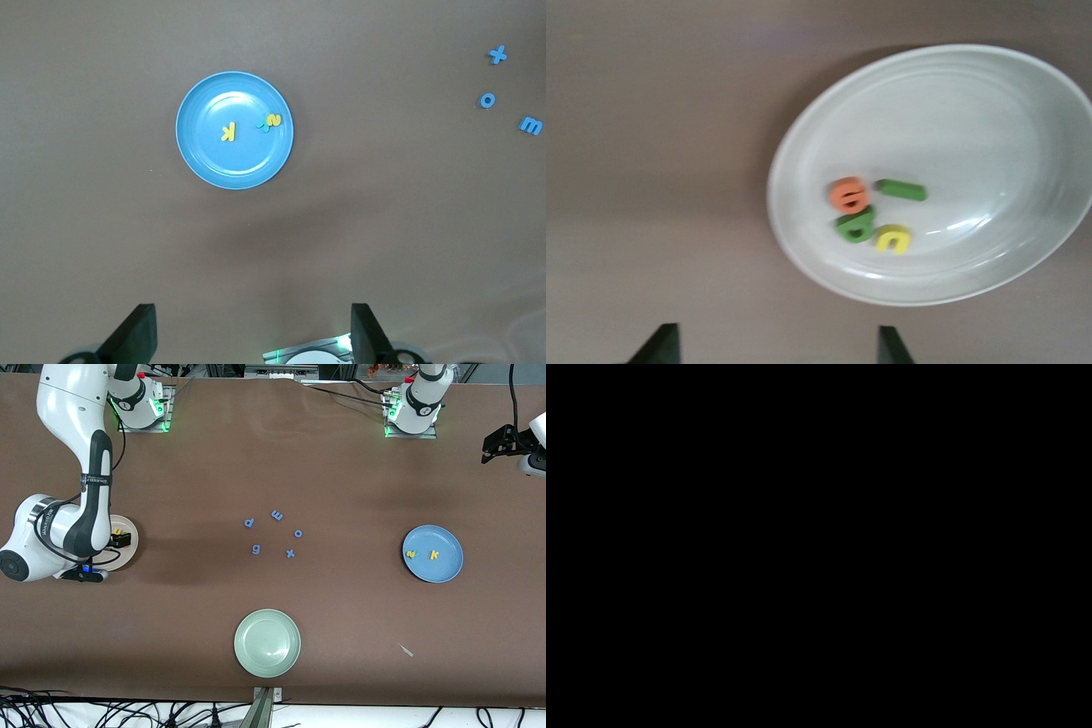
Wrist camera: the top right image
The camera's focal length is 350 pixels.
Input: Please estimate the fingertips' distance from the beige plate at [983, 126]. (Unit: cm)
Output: 17
